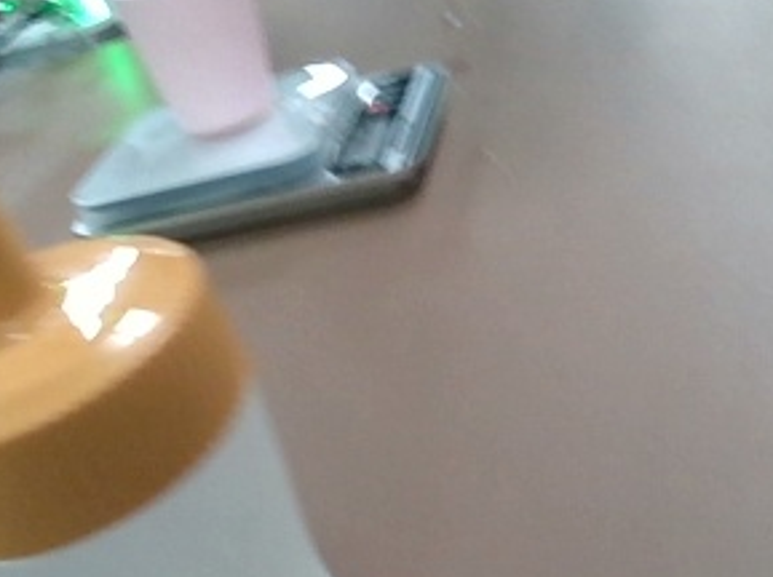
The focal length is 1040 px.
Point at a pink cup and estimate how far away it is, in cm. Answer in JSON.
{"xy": [188, 12], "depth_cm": 53.4}
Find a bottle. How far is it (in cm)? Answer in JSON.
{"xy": [62, 431], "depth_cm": 12.3}
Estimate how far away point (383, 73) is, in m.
0.70
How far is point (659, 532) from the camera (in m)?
0.30
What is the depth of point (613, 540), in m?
0.30
